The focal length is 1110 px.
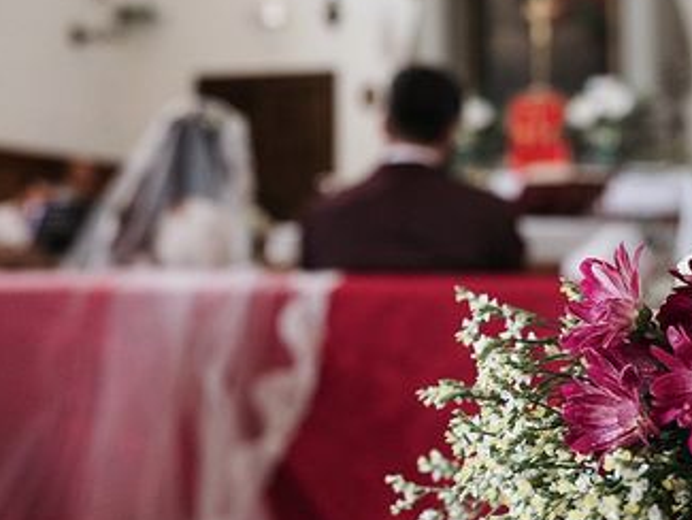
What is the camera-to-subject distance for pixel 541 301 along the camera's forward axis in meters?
1.93

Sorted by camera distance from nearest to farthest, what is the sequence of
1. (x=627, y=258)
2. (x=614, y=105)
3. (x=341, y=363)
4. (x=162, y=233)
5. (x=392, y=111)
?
(x=627, y=258), (x=341, y=363), (x=392, y=111), (x=162, y=233), (x=614, y=105)

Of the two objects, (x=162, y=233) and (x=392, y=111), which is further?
(x=162, y=233)

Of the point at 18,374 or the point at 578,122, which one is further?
the point at 578,122

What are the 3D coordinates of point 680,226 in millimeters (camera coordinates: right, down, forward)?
(1937, -191, 6356)

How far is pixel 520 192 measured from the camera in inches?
246

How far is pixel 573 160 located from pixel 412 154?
486 centimetres

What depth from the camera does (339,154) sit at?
8538mm

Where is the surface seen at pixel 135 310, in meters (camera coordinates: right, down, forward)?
(-0.46, 0.11, 2.48)

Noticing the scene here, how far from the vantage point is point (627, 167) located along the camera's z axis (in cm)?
721

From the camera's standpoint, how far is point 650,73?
7464 millimetres

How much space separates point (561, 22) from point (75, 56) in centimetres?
358

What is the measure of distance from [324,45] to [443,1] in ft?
3.58

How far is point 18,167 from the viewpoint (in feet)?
24.1

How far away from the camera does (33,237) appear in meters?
6.10

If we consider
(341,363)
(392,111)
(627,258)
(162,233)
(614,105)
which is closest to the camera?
(627,258)

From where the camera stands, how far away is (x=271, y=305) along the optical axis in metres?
2.42

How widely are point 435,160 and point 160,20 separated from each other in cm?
653

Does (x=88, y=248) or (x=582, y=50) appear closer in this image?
(x=88, y=248)

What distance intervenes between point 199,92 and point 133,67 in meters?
0.61

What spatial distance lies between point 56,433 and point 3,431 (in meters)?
0.13

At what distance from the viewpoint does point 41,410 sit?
254cm

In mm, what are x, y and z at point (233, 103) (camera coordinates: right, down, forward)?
(-885, -1235, 8763)
